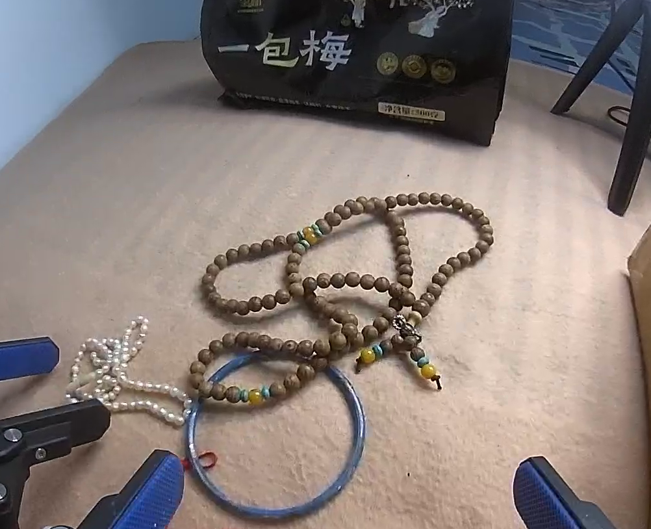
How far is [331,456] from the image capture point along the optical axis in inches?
5.33

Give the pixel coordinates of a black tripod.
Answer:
(646, 80)

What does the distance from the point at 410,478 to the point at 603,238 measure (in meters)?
0.18

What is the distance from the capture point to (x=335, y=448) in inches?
5.40

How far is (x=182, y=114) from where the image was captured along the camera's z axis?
33.7 cm

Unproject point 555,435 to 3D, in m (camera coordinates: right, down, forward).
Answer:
(0.092, 0.064, 0.128)

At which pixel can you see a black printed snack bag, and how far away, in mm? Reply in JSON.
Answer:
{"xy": [361, 56], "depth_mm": 258}

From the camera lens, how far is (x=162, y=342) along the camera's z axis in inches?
7.01

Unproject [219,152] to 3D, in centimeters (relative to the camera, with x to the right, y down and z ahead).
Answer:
(-7.7, -8.4, 28.0)

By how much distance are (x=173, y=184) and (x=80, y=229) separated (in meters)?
0.07

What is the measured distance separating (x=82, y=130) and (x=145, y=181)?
0.19 metres

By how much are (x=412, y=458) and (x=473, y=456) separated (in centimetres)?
2.4

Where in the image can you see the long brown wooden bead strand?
(343, 283)

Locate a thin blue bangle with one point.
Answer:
(343, 490)

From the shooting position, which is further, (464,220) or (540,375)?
(464,220)

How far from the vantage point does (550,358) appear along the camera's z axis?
0.496ft

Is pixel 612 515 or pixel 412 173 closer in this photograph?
pixel 612 515

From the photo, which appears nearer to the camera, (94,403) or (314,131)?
(94,403)

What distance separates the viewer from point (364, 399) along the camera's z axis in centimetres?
14.9

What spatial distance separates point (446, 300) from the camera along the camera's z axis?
177 mm

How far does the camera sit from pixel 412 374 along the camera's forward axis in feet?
0.51
